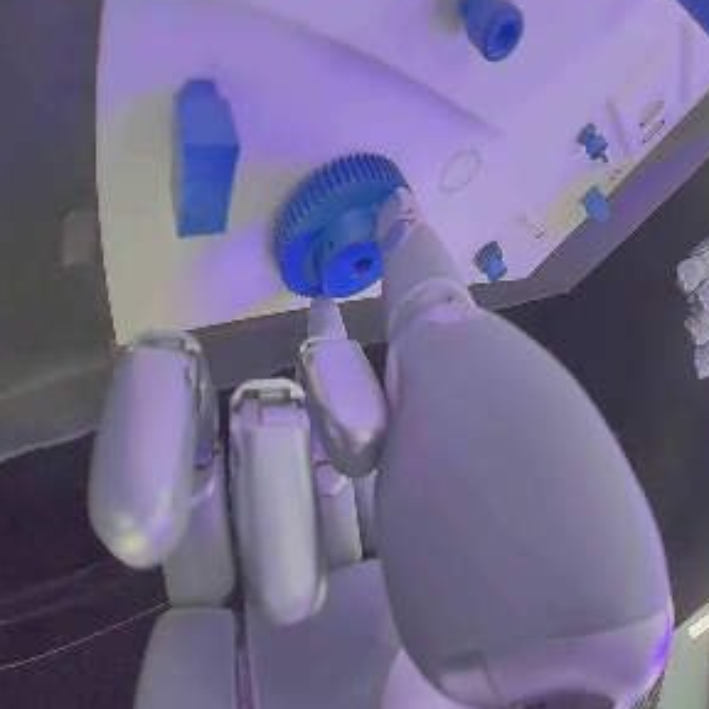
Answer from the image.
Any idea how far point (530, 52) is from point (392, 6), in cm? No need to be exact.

~6cm

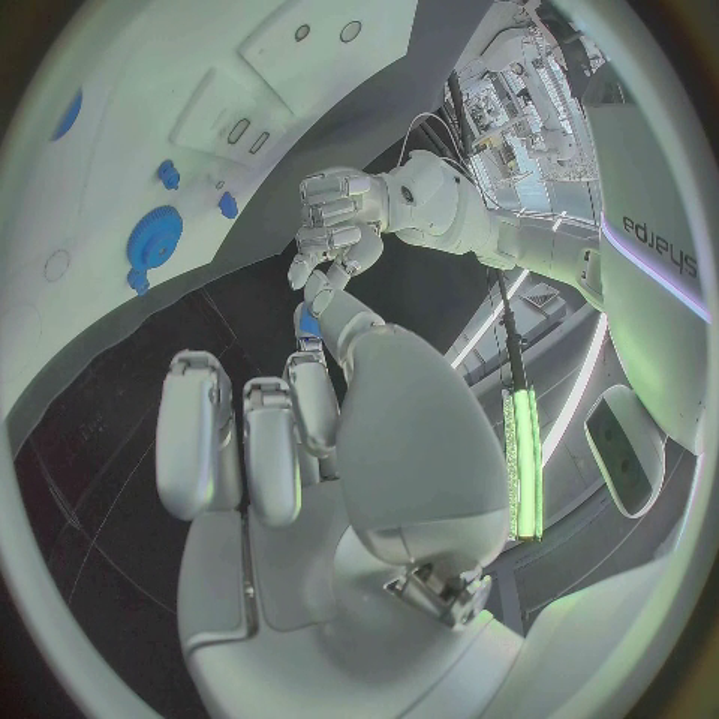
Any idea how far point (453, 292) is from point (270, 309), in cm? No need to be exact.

~109cm

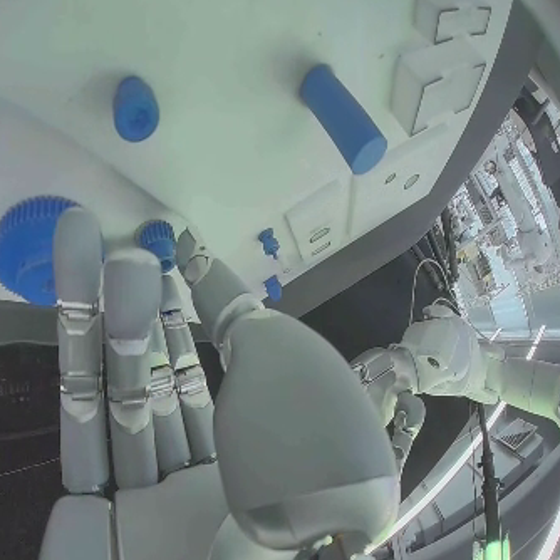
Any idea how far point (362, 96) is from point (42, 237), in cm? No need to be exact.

~16cm

